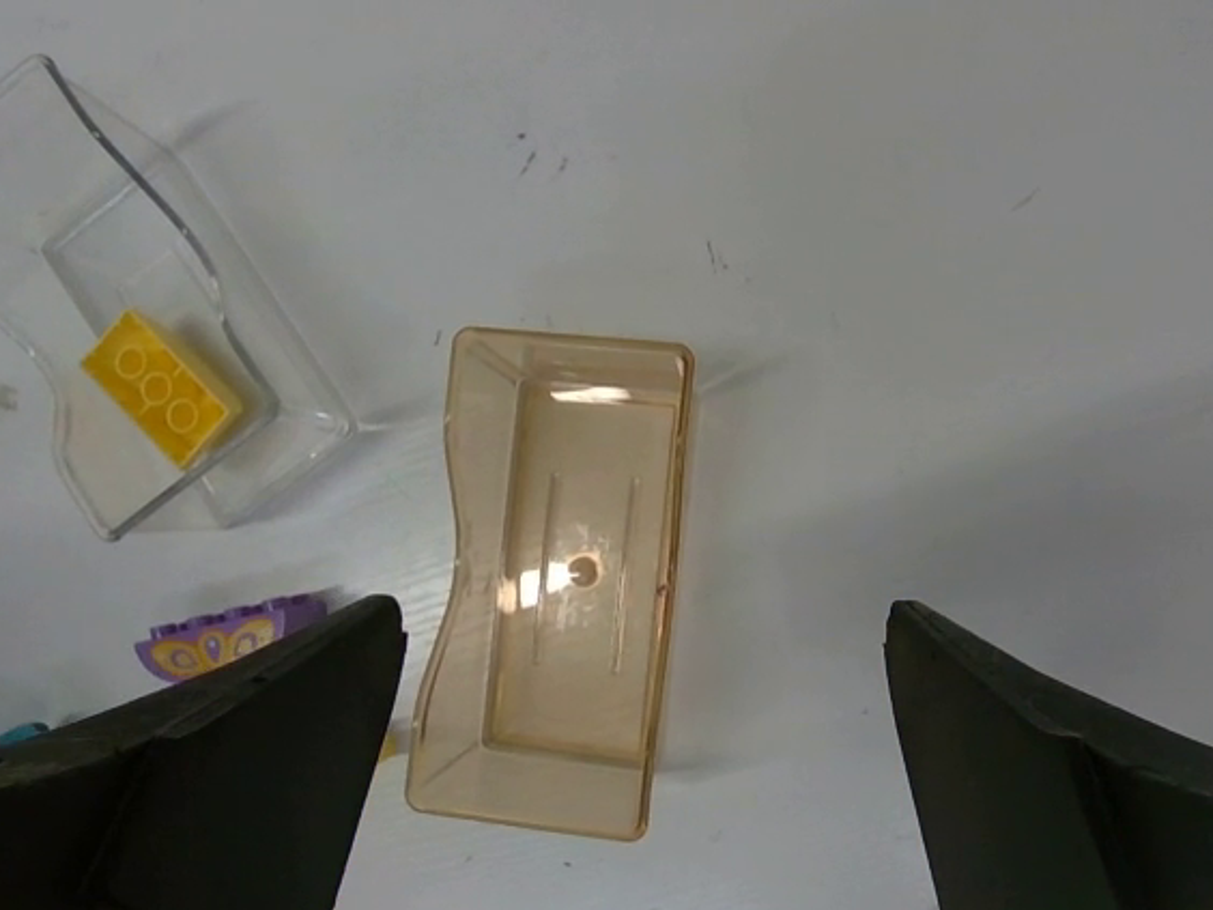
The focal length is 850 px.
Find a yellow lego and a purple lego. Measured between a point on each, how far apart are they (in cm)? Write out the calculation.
Yellow lego: at (160, 384), depth ≈ 32.8 cm
Purple lego: at (224, 640), depth ≈ 31.7 cm
Offset across the image ≈ 10.4 cm
Depth offset = 32.8 − 31.7 = 1.1 cm
Straight-line distance = √(offset across the image² + depth offset²) = √(10.4² + 1.1²) = 10.5 cm
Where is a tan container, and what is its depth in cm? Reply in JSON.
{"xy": [558, 581], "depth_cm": 33.6}
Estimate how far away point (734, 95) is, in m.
0.336
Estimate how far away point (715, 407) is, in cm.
33.3
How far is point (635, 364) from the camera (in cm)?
29.5
